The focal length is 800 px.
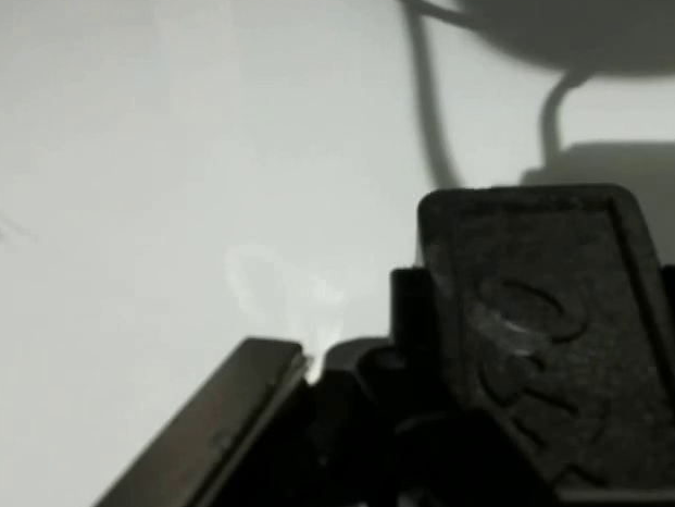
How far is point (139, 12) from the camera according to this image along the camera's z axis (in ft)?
1.49

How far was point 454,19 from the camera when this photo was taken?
406mm

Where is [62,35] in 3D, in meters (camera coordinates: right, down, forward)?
(-0.149, -0.119, 0.449)

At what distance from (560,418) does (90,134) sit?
0.999 ft

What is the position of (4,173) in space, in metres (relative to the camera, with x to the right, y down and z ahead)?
(-0.149, -0.036, 0.375)

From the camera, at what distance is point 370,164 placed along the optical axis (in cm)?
33.8

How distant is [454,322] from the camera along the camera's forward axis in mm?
142

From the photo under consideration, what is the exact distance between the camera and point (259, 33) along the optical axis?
0.42 metres

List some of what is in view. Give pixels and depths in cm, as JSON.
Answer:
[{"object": "dark grey block", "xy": [554, 346], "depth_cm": 13.8}]

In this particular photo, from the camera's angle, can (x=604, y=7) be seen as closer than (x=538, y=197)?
No

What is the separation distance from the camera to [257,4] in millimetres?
439

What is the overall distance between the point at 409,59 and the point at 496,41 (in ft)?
0.15

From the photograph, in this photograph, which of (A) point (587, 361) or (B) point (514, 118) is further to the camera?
(B) point (514, 118)

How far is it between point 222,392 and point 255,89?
0.949 feet

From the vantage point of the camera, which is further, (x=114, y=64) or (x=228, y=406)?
(x=114, y=64)

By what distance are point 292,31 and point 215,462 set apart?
1.142ft

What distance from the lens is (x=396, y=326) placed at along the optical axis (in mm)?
137

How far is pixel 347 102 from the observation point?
368 mm
